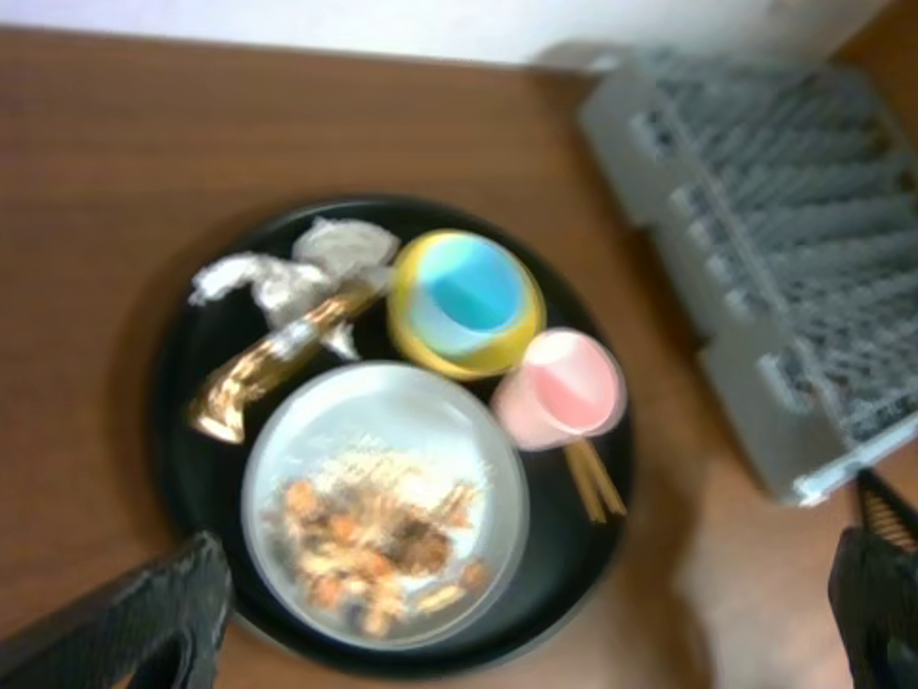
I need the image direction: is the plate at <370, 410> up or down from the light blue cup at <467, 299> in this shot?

down

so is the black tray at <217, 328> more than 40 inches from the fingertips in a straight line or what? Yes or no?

no

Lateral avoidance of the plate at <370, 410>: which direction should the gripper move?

right

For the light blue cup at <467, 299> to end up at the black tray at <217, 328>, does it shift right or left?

left

